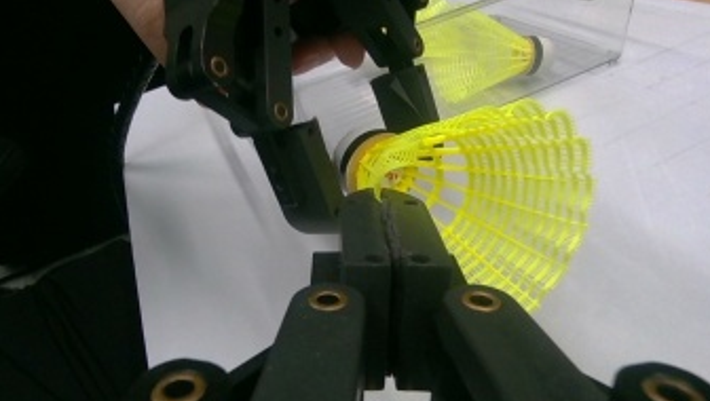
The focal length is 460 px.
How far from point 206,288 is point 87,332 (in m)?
0.126

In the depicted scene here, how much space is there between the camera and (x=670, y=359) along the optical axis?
0.541ft

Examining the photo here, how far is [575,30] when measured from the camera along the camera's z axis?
0.318m

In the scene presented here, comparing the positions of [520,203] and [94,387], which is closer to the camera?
[520,203]

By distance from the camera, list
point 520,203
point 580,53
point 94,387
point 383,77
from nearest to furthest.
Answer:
1. point 520,203
2. point 383,77
3. point 94,387
4. point 580,53

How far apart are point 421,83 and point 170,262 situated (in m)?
0.164

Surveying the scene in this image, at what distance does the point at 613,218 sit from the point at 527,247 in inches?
3.42

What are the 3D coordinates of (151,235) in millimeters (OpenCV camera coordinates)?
(-122, 21, 270)

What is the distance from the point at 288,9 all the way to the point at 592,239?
0.552ft

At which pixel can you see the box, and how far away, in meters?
[580, 15], 0.311 meters

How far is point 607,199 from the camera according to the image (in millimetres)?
234

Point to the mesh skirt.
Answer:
(495, 188)

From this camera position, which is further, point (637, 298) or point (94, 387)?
point (94, 387)

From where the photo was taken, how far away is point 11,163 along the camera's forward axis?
1.103 feet

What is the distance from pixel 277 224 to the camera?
0.852ft

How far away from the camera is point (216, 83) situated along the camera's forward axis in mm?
124

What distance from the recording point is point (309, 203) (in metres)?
0.146

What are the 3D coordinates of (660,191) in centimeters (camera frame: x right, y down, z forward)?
(15.3, -0.5, 23.3)

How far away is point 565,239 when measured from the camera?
0.156 metres
